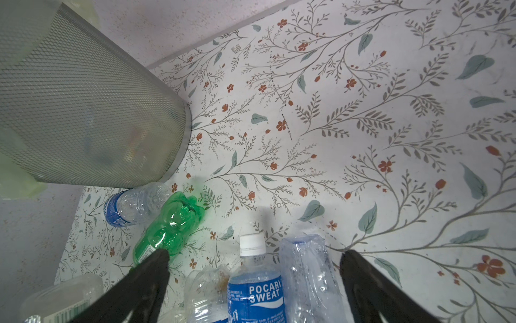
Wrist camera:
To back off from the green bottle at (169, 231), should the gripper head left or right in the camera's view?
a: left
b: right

b

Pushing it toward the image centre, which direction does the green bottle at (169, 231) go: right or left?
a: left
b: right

b

